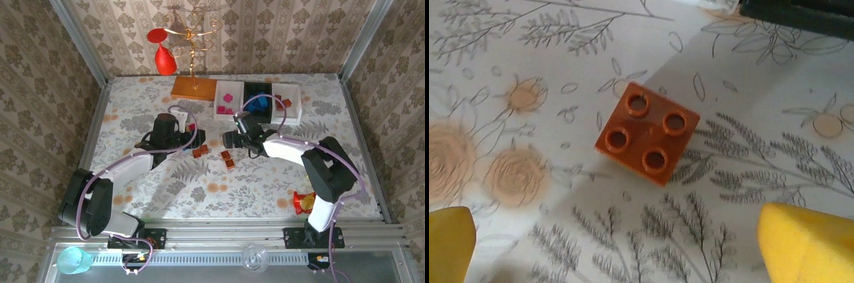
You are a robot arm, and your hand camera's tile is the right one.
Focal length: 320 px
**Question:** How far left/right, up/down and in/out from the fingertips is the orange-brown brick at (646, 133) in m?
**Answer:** right: 0.013 / up: 0.007 / forward: 0.038

